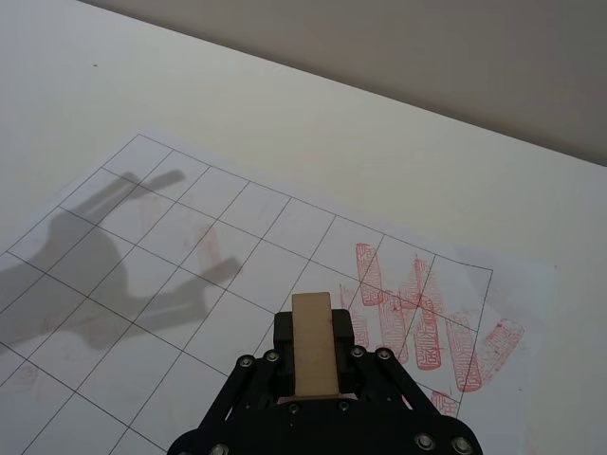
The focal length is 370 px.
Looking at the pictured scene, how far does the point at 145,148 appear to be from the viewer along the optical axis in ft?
0.891

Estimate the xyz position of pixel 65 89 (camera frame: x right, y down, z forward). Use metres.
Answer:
(-0.198, -0.116, 0.310)

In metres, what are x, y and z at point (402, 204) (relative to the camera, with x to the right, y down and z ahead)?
(0.064, -0.015, 0.238)

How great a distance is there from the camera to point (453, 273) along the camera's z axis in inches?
8.33

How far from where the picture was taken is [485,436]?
6.64 inches

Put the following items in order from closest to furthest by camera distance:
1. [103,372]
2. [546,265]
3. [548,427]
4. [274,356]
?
[274,356]
[548,427]
[103,372]
[546,265]

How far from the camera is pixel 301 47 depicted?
1.067ft

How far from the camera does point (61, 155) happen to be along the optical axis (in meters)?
0.273

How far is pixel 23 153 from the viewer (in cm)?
27.6

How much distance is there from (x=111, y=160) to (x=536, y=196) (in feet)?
0.954

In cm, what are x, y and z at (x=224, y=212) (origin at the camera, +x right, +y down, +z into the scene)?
(-5.1, -1.0, 24.1)

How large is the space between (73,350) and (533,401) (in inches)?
9.24

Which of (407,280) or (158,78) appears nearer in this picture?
(407,280)

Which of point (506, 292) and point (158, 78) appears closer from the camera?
point (506, 292)

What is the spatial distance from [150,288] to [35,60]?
26.4 centimetres

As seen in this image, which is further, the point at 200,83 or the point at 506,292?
the point at 200,83

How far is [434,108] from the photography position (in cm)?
30.4

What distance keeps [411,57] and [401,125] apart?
2.23 inches

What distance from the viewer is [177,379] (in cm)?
18.8

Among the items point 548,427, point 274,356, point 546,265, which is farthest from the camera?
point 546,265

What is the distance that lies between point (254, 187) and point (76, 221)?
11.9 cm

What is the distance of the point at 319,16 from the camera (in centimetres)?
29.9

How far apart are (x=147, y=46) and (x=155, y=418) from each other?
1.008 feet
